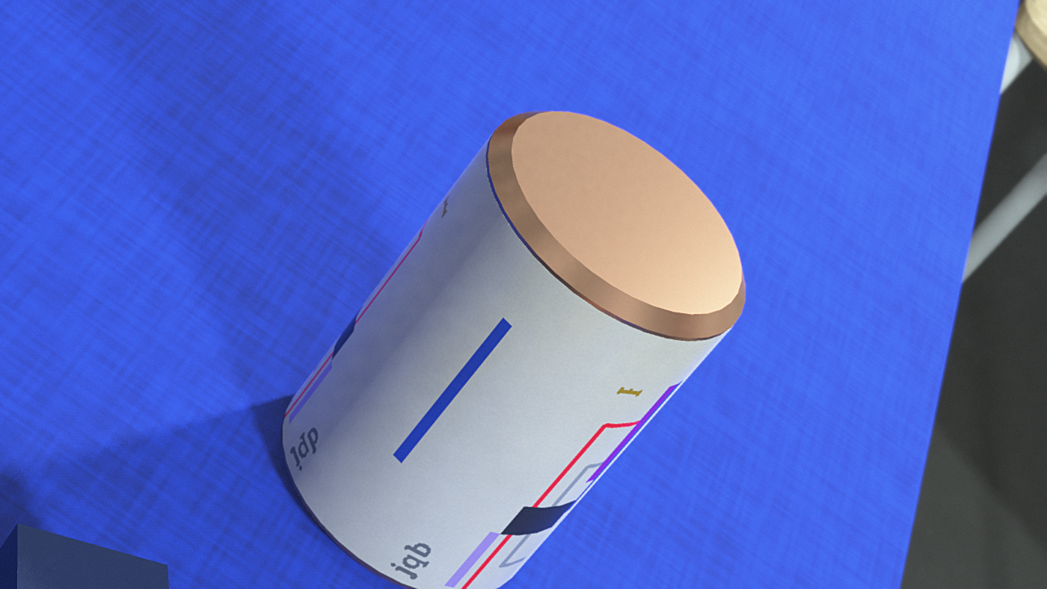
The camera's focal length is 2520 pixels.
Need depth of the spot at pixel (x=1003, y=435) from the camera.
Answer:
102.2 inches.
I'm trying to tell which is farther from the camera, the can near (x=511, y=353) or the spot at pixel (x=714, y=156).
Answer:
The spot at pixel (x=714, y=156).
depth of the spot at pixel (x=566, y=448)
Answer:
23.8 inches.
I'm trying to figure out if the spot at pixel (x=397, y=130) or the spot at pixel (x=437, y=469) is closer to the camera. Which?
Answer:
The spot at pixel (x=437, y=469).
